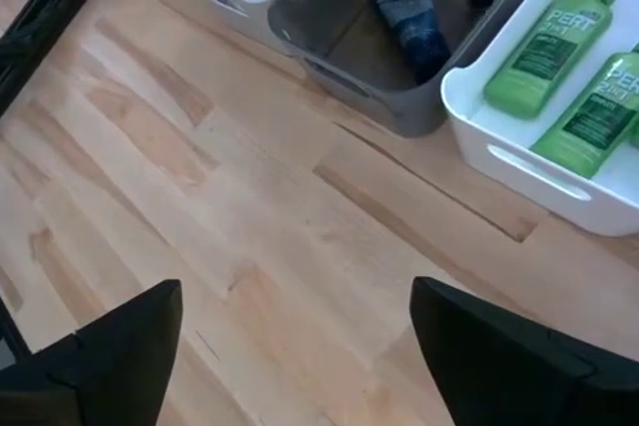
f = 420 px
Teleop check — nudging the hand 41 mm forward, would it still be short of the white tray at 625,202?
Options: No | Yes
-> Yes
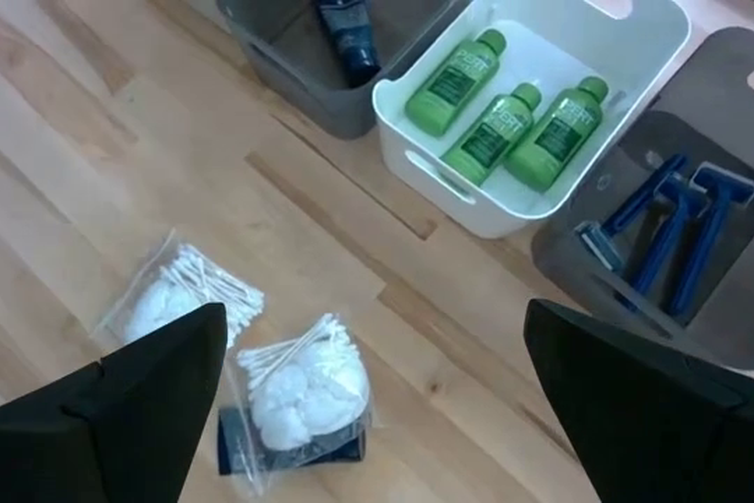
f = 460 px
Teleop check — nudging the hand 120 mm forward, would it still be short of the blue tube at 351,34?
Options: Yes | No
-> Yes
